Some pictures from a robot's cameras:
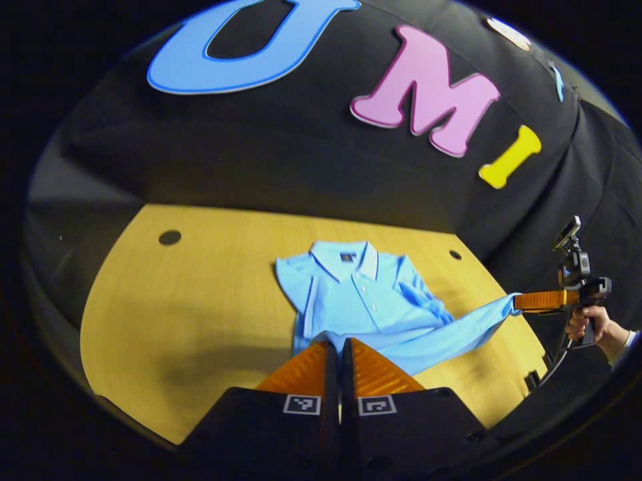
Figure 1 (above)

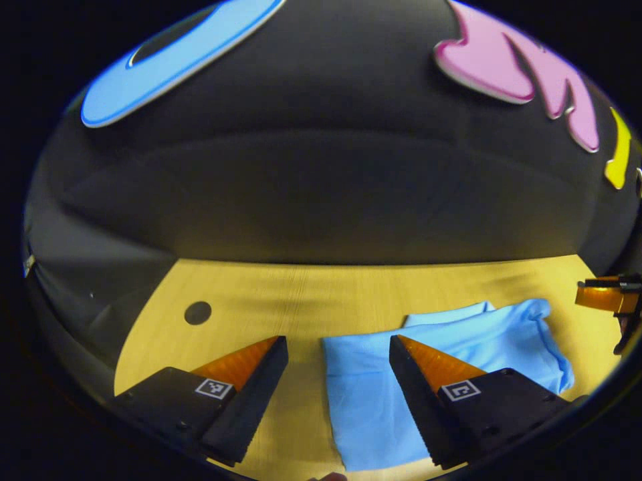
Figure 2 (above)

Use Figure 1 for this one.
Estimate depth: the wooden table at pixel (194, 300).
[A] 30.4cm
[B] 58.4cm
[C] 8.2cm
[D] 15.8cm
[A]
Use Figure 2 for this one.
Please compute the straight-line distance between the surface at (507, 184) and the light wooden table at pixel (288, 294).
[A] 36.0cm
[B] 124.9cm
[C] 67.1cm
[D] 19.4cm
[A]
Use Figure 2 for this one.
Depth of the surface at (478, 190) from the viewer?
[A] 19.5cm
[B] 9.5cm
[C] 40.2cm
[A]
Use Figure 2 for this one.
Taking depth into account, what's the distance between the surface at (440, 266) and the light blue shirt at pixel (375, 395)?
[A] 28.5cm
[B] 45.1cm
[A]
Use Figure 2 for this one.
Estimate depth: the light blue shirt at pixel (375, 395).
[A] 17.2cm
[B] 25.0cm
[A]
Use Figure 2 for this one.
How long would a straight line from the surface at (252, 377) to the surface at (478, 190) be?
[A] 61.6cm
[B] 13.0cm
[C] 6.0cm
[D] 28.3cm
[D]
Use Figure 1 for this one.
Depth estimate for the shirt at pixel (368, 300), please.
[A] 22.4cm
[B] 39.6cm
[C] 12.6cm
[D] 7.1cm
[B]
